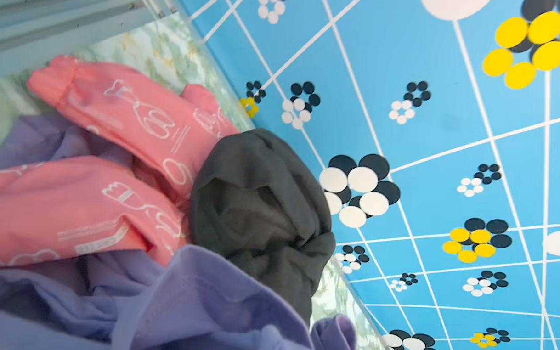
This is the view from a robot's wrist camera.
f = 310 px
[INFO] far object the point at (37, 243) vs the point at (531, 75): the point at (531, 75)
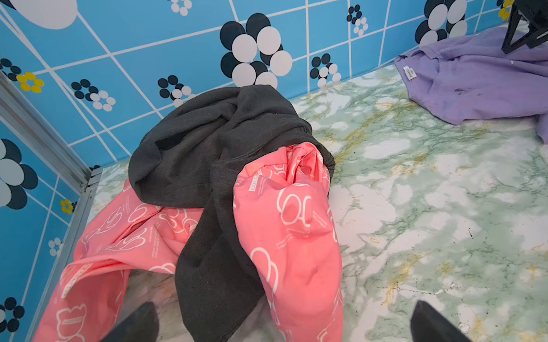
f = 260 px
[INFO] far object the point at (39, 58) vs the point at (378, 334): the point at (39, 58)
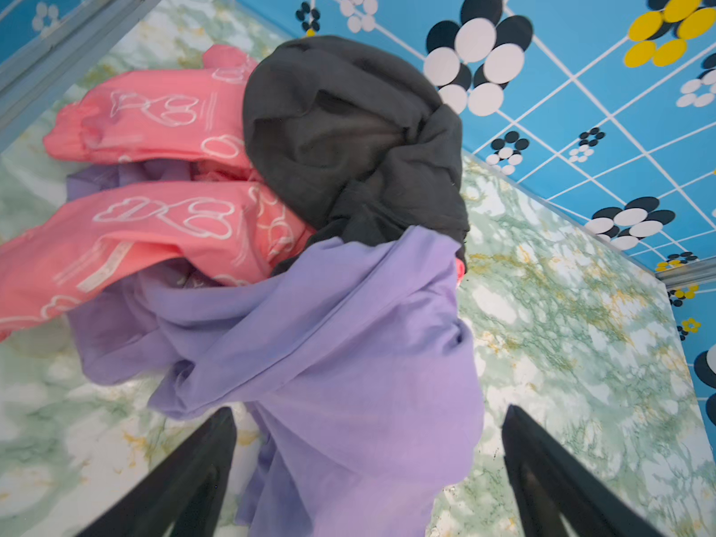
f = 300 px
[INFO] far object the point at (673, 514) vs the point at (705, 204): the point at (705, 204)
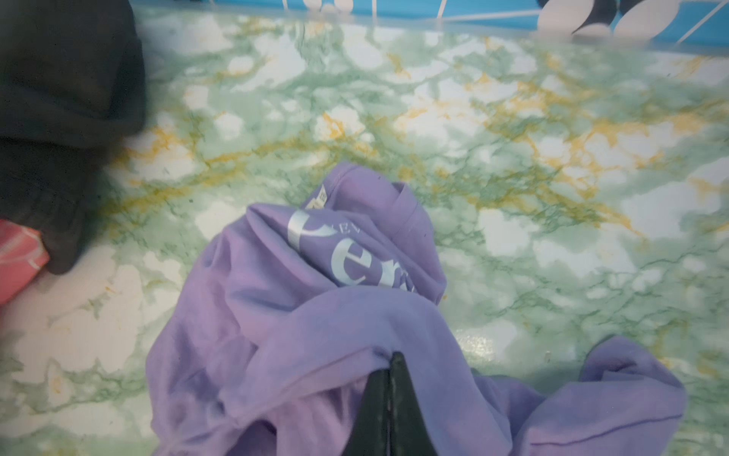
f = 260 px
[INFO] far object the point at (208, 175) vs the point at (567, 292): the point at (208, 175)
